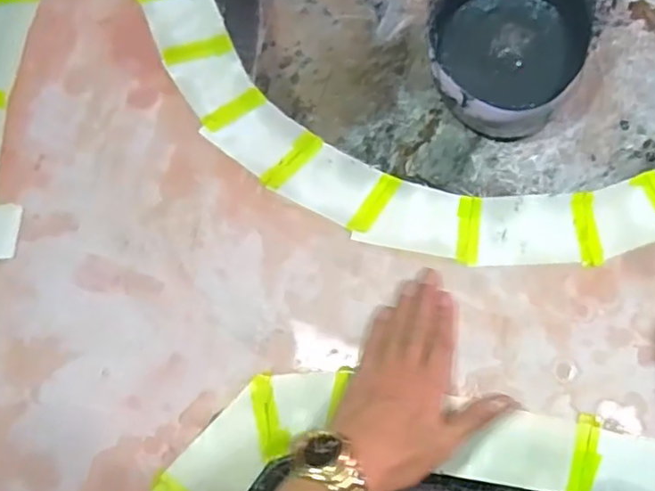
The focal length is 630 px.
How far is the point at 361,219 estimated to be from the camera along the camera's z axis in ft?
1.76

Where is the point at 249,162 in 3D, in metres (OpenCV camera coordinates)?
(-0.062, -0.067, 0.567)

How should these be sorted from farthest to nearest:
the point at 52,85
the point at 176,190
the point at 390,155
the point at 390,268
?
the point at 390,155
the point at 52,85
the point at 176,190
the point at 390,268

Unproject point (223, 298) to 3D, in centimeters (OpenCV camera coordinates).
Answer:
(-8.1, 4.5, 53.4)

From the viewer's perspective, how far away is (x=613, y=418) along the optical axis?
0.44m

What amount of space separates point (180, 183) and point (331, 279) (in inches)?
6.01

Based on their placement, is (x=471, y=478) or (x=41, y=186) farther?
(x=41, y=186)

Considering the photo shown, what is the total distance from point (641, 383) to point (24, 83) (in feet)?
1.91

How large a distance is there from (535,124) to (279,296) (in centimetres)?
35.3

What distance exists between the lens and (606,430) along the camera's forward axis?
0.44 meters

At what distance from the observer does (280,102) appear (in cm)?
78.9

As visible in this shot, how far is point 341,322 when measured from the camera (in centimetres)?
50.9

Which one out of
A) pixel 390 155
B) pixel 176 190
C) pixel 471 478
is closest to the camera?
pixel 471 478

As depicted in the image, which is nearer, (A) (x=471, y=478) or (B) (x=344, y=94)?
(A) (x=471, y=478)

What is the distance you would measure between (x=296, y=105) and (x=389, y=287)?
0.35m

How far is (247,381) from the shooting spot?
51.5cm

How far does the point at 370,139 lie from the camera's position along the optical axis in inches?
29.86

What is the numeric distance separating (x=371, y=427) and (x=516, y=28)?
497mm

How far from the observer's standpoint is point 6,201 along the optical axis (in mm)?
601

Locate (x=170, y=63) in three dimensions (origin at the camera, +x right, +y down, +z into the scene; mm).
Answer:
(-130, -155, 610)

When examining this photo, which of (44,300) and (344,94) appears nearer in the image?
(44,300)

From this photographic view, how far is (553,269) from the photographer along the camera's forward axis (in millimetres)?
485

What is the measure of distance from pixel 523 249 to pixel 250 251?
0.734 feet
